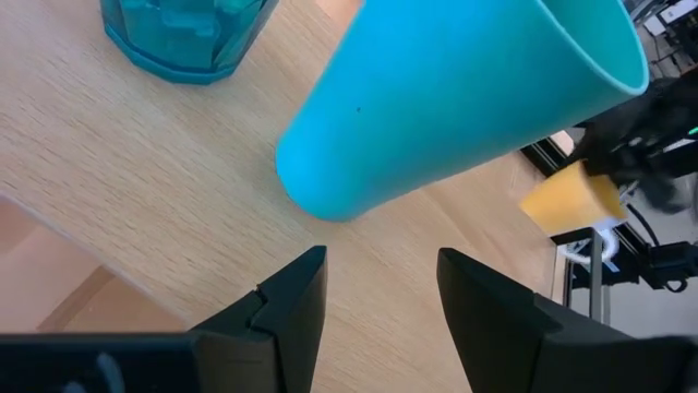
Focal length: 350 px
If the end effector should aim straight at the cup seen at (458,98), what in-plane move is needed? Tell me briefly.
Correction is 0.018 m right and 0.049 m up.
